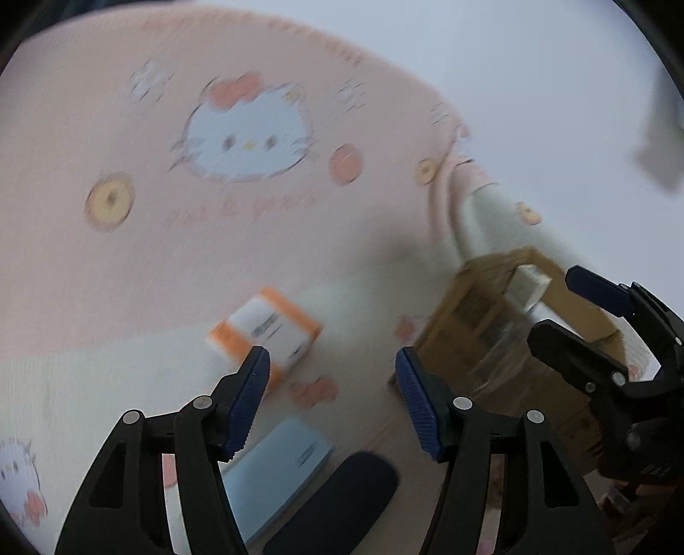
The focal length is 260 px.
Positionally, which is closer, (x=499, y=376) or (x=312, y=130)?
(x=499, y=376)

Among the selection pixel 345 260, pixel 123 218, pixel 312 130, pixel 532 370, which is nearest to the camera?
pixel 532 370

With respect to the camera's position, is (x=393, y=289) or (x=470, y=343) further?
(x=393, y=289)

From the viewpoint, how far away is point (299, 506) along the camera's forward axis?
177mm

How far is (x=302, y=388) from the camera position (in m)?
0.289

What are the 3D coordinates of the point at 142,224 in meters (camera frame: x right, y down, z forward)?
(-0.233, -0.073, 0.242)

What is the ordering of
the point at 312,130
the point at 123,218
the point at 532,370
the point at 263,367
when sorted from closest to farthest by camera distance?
the point at 263,367 → the point at 532,370 → the point at 123,218 → the point at 312,130

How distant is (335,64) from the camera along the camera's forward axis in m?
0.301

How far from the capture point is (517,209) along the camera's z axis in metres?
0.413

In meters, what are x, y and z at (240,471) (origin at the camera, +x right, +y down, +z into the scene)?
(-0.084, 0.160, 0.172)

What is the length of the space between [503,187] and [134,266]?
2.177 feet

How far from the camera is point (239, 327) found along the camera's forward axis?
0.274 metres

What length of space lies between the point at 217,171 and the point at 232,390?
289 mm

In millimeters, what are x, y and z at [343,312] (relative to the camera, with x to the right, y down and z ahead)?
(8, 43, 406)

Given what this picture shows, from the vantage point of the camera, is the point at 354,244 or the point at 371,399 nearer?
the point at 371,399

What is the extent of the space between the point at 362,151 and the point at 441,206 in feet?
0.706

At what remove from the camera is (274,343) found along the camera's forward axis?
0.899ft

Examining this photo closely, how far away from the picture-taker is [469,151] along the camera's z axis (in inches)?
19.91

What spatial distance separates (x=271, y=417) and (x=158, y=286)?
0.679 feet

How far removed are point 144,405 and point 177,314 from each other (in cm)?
12.6

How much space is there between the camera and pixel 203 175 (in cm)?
27.1

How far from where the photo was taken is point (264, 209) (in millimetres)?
338

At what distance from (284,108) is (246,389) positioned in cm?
35.5
